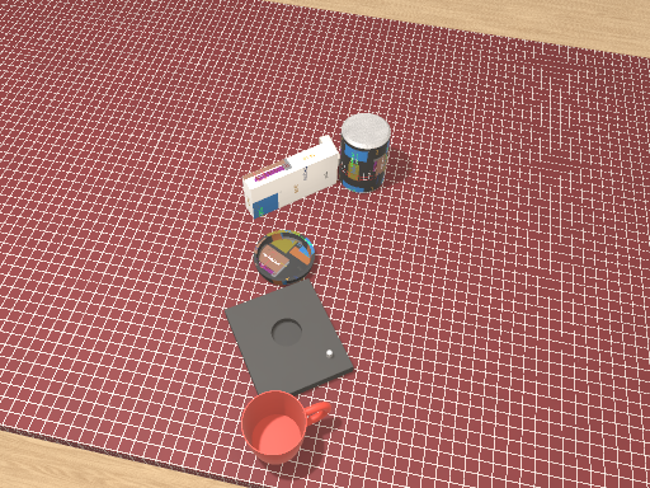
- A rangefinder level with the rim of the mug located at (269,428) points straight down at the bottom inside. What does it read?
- About 6.1 cm
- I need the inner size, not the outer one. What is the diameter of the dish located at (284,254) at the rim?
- About 8.0 cm
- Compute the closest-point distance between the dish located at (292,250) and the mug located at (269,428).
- About 18.1 cm
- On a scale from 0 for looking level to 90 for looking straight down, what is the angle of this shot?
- About 55°
